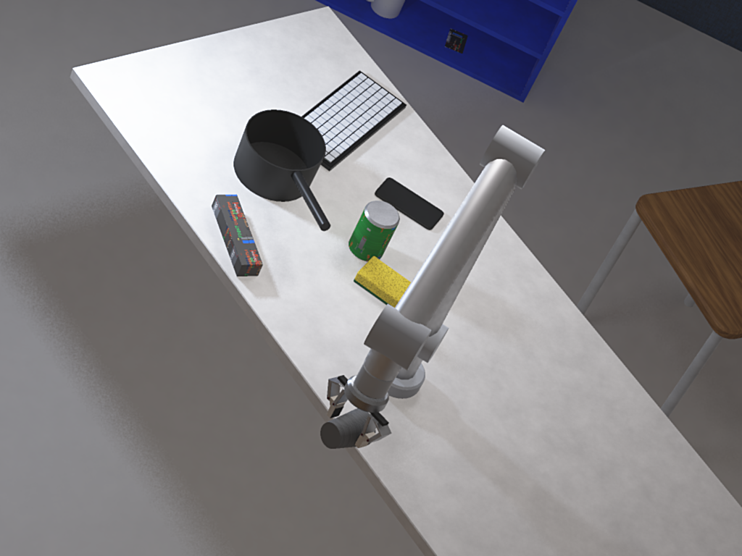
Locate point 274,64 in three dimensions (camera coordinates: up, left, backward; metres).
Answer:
(0.456, 0.205, -4.825)

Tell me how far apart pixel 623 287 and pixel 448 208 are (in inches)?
50.43

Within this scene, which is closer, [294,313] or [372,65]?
[294,313]

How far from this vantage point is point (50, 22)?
5824 mm

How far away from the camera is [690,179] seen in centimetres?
625.8

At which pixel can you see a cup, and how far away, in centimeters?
[343,429], 377.8 centimeters

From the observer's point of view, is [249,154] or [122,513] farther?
[122,513]

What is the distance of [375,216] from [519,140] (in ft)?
2.223

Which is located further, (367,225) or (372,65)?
(372,65)

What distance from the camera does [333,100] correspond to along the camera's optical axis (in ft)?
15.696

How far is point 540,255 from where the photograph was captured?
585.1 cm

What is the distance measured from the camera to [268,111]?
458.0cm

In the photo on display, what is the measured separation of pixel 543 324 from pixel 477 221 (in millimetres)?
836

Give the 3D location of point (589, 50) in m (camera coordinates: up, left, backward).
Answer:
(0.655, -0.628, -6.492)

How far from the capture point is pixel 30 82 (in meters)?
5.655

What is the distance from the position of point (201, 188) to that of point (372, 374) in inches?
36.36

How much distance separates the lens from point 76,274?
5.285 metres

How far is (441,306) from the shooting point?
413.2 centimetres

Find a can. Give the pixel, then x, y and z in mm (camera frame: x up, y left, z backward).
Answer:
(374, 230), at (94, -6, -4455)
